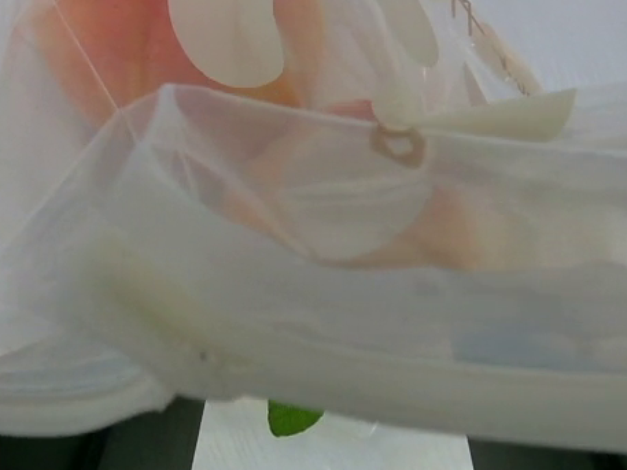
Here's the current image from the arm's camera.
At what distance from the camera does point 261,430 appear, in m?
about 0.205 m

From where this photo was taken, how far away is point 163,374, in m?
about 0.111 m

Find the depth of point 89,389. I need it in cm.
about 8.6 cm

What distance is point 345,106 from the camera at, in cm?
about 19.6 cm

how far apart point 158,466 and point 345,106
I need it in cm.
about 13.7 cm

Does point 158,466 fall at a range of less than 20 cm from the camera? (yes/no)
yes

